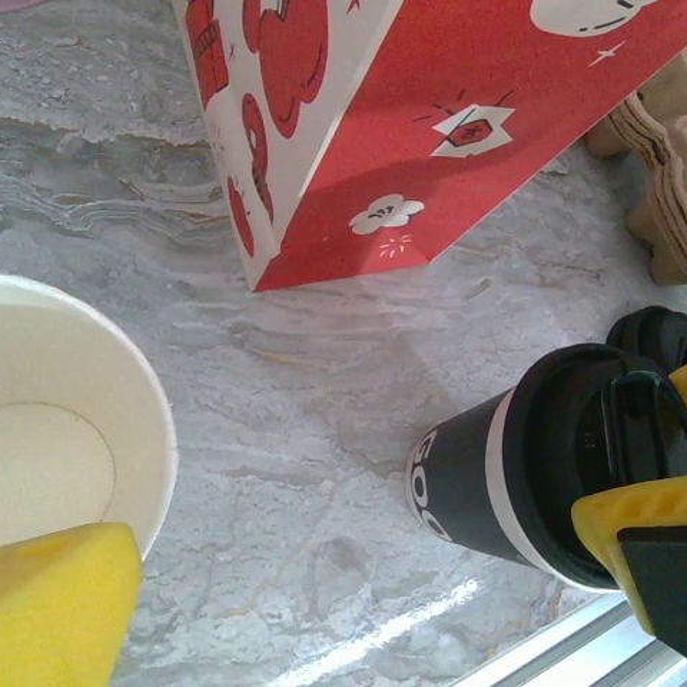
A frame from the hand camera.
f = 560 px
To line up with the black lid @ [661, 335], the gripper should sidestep right.
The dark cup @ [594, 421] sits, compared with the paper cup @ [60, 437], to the right in the photo.
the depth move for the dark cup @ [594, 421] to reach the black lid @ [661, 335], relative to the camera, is farther
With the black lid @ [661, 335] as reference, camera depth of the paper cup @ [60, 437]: closer.
